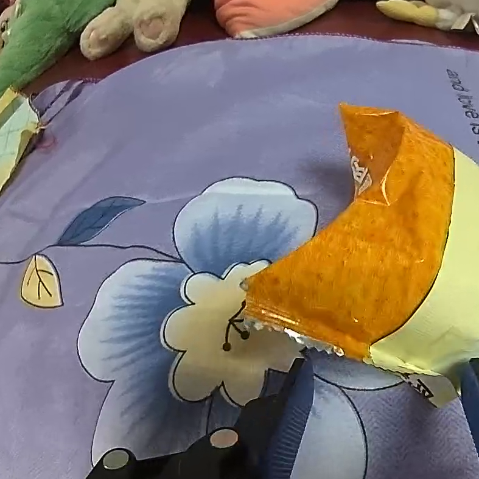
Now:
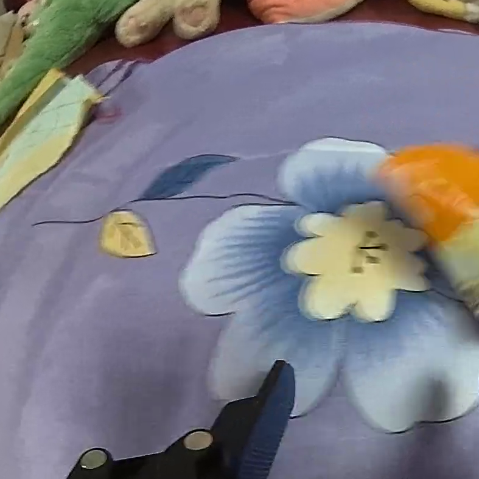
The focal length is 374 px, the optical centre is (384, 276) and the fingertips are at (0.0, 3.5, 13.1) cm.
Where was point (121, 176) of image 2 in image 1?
[48, 214]
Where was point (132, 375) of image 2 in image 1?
[38, 428]
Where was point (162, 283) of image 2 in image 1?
[64, 339]
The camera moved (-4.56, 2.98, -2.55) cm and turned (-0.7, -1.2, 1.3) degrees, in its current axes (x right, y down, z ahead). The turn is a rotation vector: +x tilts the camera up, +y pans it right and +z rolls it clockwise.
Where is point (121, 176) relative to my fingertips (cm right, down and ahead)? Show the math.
Match in image 1: (48, 214)
Lens distortion: too large to triangulate
Depth by eye ~ 20.0 cm
Right of the camera ~ -17.7 cm
Down from the camera ~ -6.7 cm
Offset = (right, down, depth) - fingertips = (-17.7, -6.7, 20.0) - (0.0, 3.5, 13.1) = (-17.7, -10.2, 6.9) cm
If I closed now, would that point be between the fingertips? no
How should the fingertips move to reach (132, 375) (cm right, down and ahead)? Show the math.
Match in image 1: (38, 428)
Lens distortion: too large to triangulate
Depth by eye ~ 13.6 cm
Right of the camera ~ -11.3 cm
Down from the camera ~ 4.5 cm
Offset = (right, down, depth) - fingertips = (-11.3, 4.5, 13.6) - (0.0, 3.5, 13.1) = (-11.3, 1.0, 0.5) cm
If I closed now, would that point be between the fingertips? no
